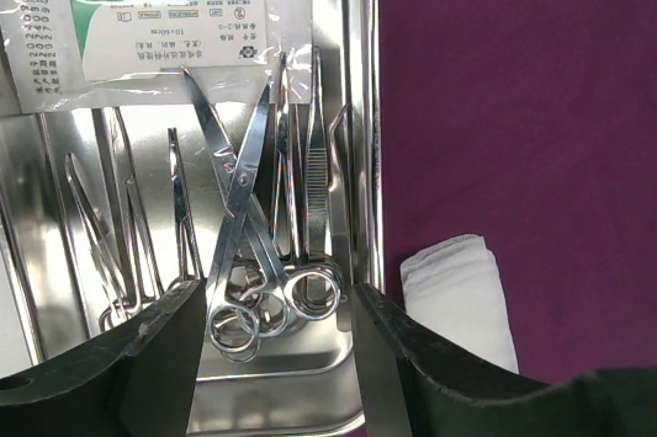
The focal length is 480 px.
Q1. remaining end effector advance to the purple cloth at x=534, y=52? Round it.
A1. 12 centimeters

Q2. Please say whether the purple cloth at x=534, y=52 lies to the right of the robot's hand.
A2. Yes

